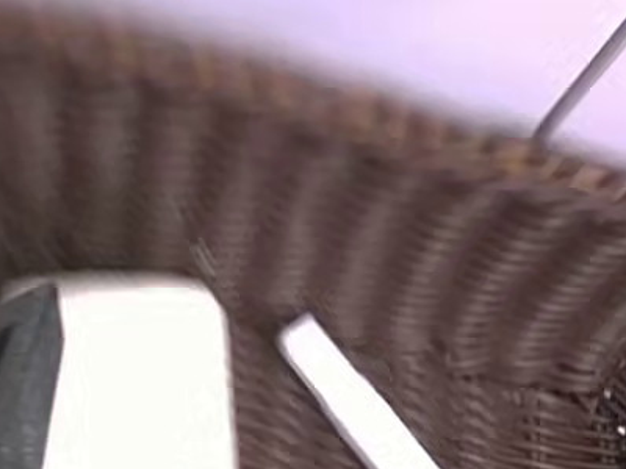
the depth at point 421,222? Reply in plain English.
It's 29.8 cm away.

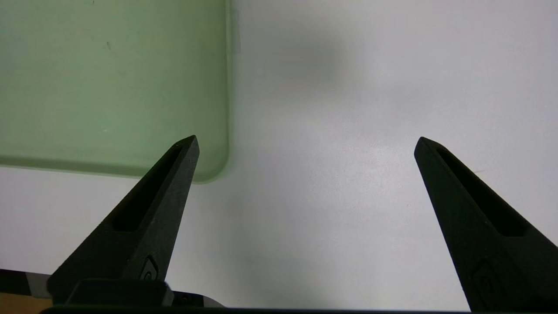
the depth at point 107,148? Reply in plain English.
It's 26.7 cm away.

